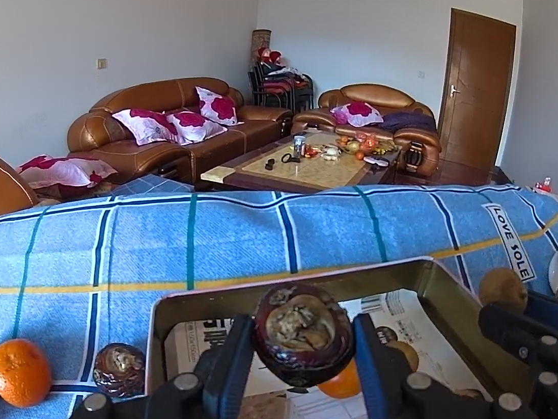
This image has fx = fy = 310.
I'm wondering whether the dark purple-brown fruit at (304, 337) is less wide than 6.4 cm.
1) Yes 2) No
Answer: 1
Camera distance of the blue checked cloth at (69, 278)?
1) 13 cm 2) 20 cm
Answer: 2
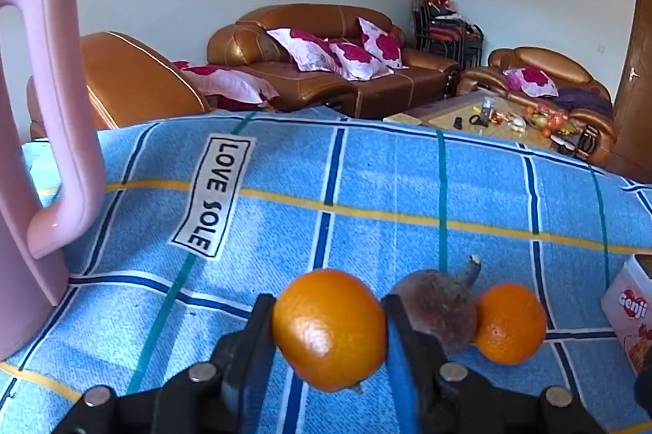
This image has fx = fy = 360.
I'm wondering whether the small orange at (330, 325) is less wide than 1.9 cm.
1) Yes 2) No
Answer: 2
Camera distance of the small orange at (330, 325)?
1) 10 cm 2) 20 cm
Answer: 1
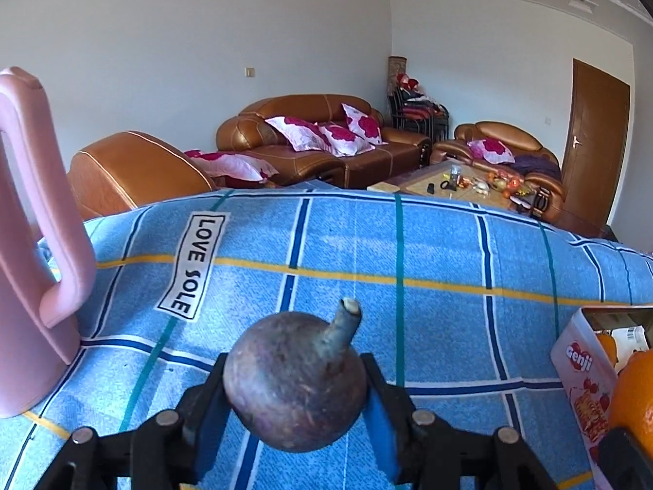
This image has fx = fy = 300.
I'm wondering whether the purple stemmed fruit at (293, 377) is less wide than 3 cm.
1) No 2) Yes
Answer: 1
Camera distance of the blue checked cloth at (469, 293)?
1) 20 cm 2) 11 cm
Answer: 1
